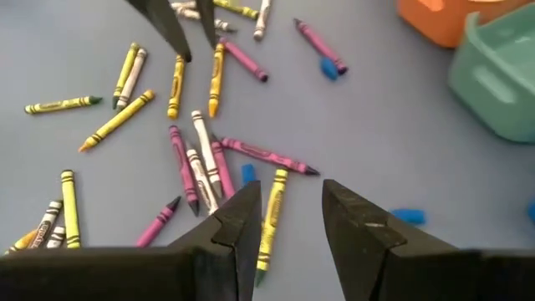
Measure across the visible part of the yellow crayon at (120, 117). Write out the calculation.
Physical size: about 9.4 cm
Endpoints: (78, 151), (153, 92)
Size in the image = sqrt((153 - 78)^2 + (151 - 92)^2) = 95 px
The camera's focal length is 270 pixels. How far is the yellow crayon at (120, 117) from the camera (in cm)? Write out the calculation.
Distance from the camera = focal length * physical size / size in the image = 270 * 9.4 / 95 = 26.7 cm
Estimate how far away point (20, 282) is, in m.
0.036
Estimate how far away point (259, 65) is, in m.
0.286
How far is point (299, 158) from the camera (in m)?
0.234
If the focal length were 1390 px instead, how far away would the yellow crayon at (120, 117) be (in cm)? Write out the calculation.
Distance from the camera = focal length * physical size / size in the image = 1390 * 9.4 / 95 = 137.5 cm
